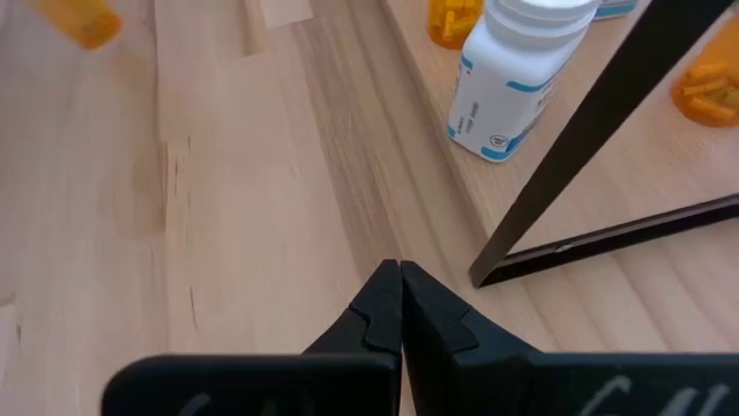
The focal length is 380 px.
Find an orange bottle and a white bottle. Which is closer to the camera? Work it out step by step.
Orange bottle: pixel (707, 88), depth ~ 19.2 cm
White bottle: pixel (527, 34), depth ~ 13.1 cm
Depths: 13.1 < 19.2
Answer: white bottle
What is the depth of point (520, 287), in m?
0.211
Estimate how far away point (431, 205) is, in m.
0.236
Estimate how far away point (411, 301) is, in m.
0.083
